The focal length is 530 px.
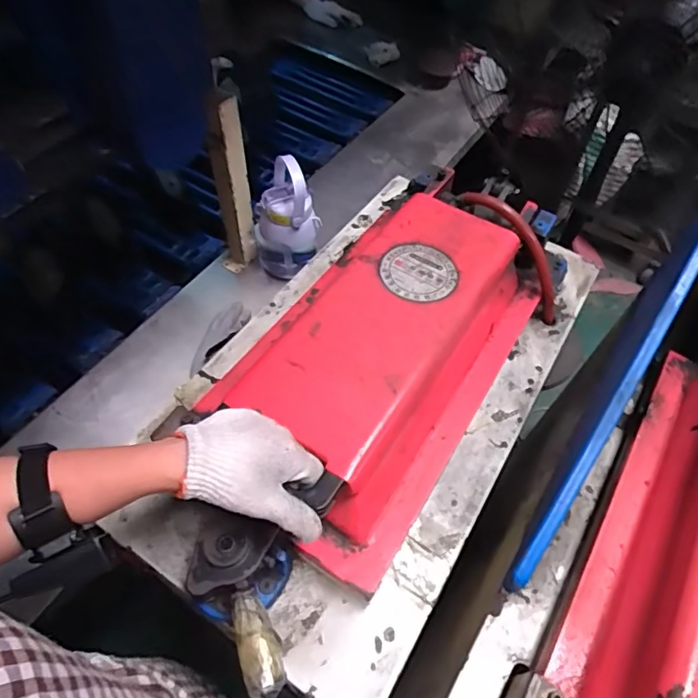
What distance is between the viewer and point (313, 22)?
153.8 cm

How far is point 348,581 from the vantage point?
53.6 centimetres

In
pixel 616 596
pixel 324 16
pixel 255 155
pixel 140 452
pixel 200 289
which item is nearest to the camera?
pixel 140 452

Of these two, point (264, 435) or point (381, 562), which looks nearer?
point (264, 435)

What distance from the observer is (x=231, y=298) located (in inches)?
39.66

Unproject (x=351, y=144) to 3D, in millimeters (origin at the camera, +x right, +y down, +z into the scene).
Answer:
(5, -492, 1247)

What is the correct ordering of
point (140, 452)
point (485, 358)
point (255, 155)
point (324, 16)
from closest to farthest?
point (140, 452)
point (485, 358)
point (255, 155)
point (324, 16)

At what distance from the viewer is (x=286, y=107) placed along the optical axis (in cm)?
132.1

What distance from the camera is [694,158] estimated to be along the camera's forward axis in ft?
5.618

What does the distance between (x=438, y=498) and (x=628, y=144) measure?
1299 millimetres

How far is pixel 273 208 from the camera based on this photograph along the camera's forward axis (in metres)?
0.870

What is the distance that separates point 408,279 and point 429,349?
103 mm

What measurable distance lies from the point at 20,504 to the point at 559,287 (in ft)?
2.469

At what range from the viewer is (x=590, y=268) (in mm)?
853

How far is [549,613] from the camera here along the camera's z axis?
22.23 inches

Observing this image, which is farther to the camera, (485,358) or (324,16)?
(324,16)

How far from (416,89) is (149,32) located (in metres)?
0.793

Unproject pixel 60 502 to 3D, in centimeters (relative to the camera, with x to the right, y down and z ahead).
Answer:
(-22.2, 11.8, 42.1)

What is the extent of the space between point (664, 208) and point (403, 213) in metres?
1.617

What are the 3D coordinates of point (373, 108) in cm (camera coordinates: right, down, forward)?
(6.6, -64.8, 139.6)

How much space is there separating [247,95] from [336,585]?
1120mm

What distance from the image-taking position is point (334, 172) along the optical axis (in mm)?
1188
